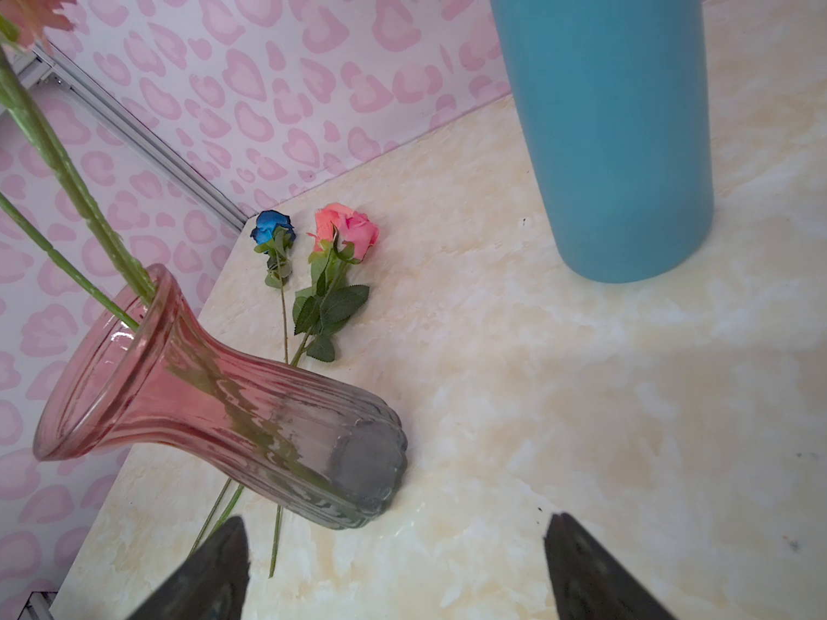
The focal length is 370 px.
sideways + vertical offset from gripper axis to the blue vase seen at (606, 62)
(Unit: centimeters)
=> The sideways and vertical offset from the gripper's axis to the blue vase seen at (606, 62) is 9.5 cm right and 11.3 cm up.
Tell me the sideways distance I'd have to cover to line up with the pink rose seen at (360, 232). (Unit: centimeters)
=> The side offset from the fingertips to the pink rose seen at (360, 232) works out to 3.6 cm left.
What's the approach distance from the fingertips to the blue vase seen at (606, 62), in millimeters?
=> The forward offset of the blue vase seen at (606, 62) from the gripper's fingertips along the approach axis is 128 mm.
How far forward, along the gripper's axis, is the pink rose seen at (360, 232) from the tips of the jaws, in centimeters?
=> Along the gripper's pointing direction, the pink rose seen at (360, 232) lies ahead of the fingertips by 37.8 cm.
